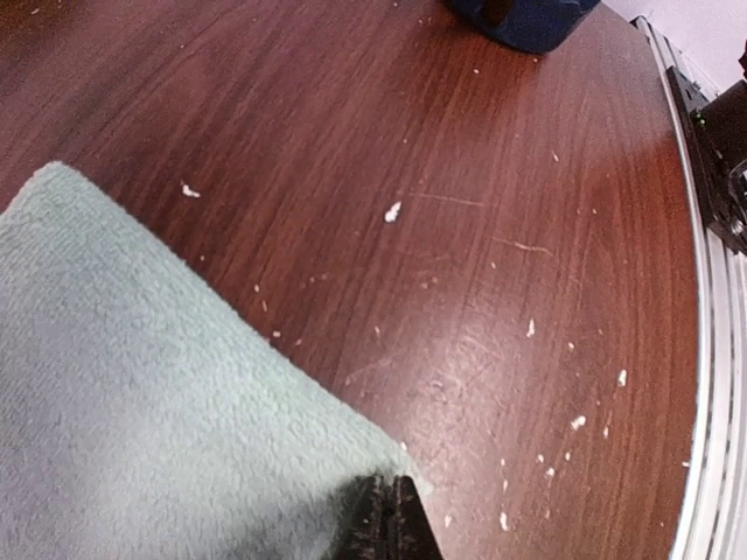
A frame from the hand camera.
- What lateral correction lines the TCP up with the sage green towel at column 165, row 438 (inches)? Reply in plain English.
- About 2.2 inches left, I think.
- Estimate the distance from the camera to the sage green towel. In inches, please. Reply in plain English.
- Its depth is about 3.3 inches.
